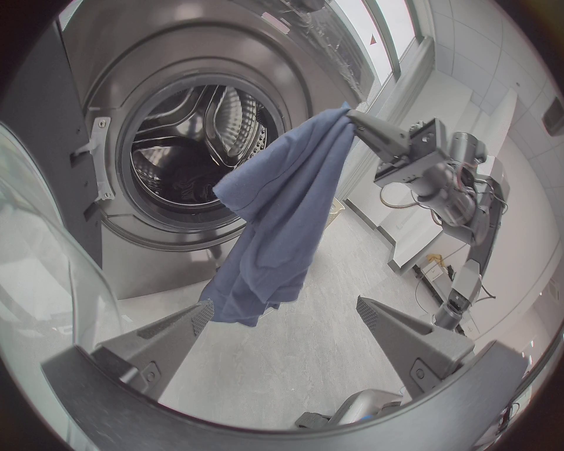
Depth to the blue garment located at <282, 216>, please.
It's about 156 mm away.

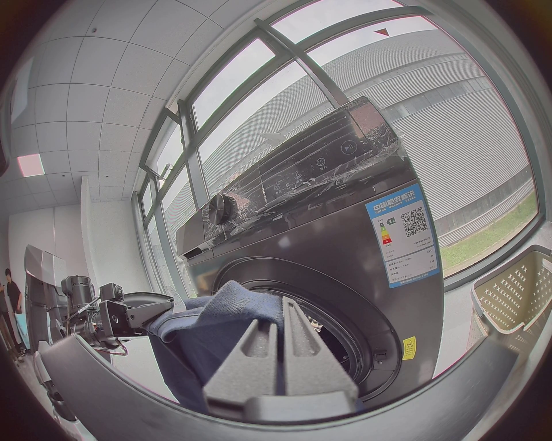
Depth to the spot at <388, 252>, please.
It's about 145 mm away.

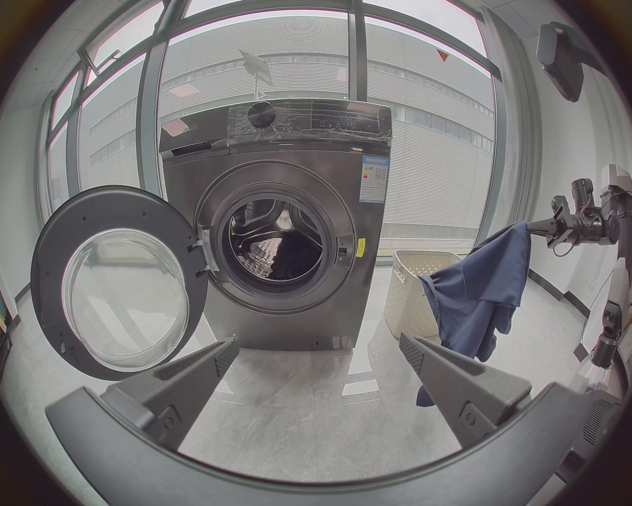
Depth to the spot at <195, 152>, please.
It's about 322 mm away.

